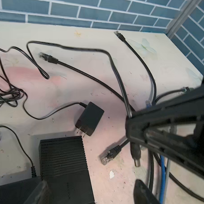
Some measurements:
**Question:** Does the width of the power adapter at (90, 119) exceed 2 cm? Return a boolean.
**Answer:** True

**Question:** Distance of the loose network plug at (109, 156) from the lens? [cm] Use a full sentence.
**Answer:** The loose network plug at (109, 156) appears at a camera distance of 26.4 cm.

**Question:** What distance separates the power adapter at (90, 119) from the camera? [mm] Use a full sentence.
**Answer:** The camera sees the power adapter at (90, 119) at a depth of 277 mm.

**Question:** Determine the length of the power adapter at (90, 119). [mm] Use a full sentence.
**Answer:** A ruler laid along the power adapter at (90, 119) would read about 54 mm.

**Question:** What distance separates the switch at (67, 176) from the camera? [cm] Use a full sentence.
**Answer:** The distance between the lens and the switch at (67, 176) is 21.1 cm.

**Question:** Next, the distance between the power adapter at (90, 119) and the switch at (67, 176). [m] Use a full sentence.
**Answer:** The switch at (67, 176) lies at a distance from the power adapter at (90, 119) of about 0.099 m.

